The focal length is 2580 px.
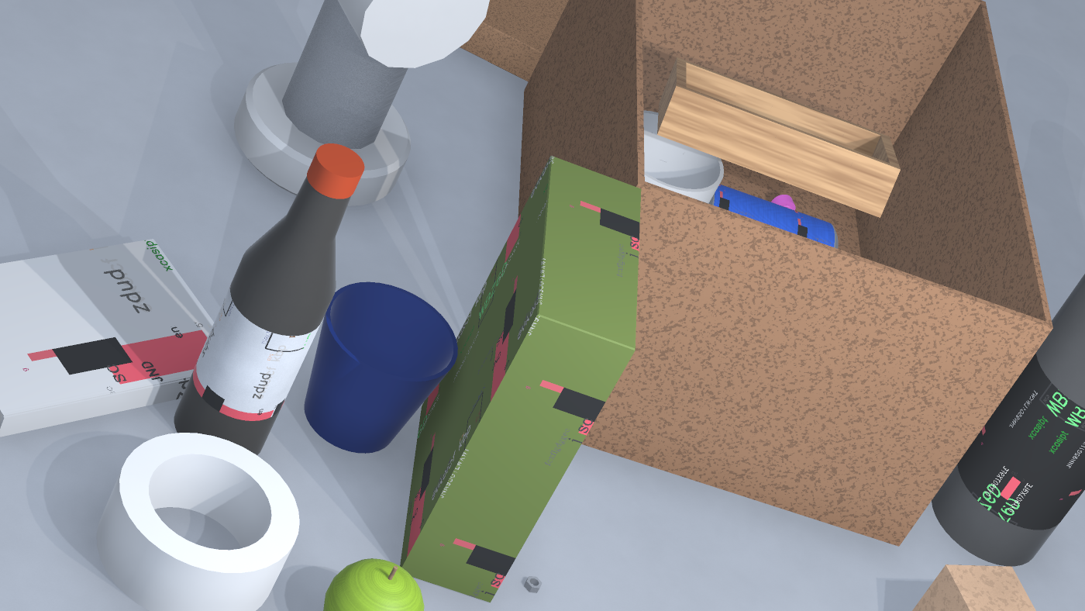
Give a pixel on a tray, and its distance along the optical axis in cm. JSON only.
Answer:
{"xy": [777, 139], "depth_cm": 184.7}

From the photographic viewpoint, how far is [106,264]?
66.71 inches

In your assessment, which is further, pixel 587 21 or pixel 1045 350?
pixel 587 21

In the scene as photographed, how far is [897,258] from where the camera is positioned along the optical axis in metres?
2.008

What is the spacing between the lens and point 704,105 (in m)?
1.843

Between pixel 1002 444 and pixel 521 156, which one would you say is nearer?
pixel 1002 444

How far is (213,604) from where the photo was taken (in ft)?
4.955

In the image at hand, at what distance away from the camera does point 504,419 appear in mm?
1534

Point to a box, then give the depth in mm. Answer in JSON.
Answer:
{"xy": [525, 379], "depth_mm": 1514}

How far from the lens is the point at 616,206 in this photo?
159.5cm

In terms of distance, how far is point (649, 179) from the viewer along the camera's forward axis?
185.4 cm

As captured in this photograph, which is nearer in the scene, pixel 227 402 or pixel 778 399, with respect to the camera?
pixel 227 402

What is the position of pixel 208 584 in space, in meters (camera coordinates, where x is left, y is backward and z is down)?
(0.194, -1.497, 0.162)

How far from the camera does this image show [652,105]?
2.080 meters

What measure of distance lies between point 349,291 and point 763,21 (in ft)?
1.670

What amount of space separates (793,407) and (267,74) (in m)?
0.464

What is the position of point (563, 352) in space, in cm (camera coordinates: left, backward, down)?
(-1.2, -150.0, 2.7)

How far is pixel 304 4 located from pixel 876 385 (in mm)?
591

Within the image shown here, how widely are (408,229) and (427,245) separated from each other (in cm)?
1.9
